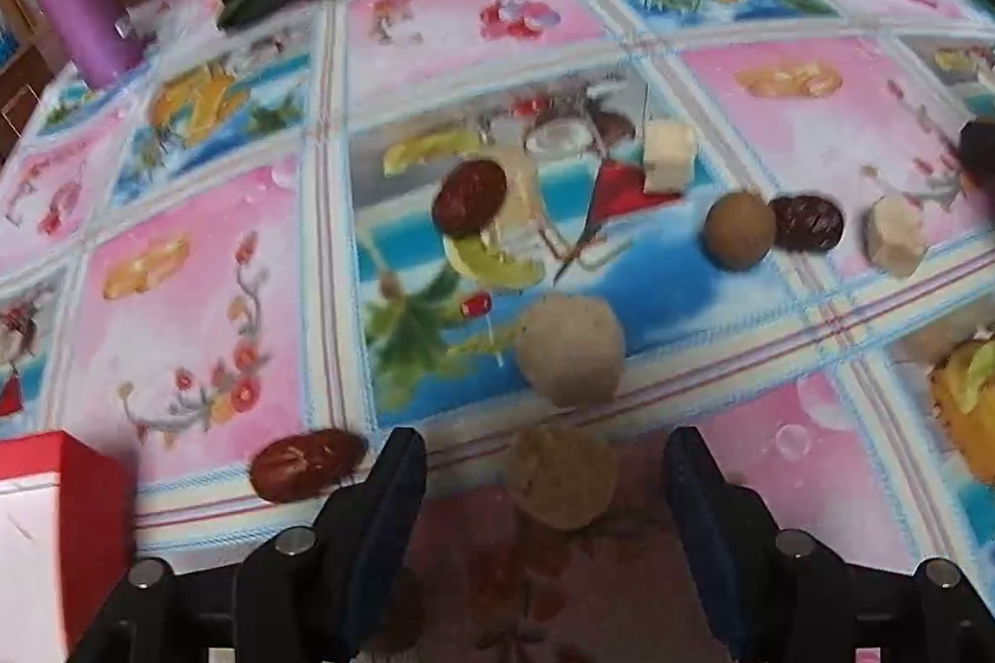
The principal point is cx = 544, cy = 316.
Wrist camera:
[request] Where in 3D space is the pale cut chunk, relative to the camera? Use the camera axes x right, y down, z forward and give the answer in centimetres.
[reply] (3.9, -4.7, 15.6)
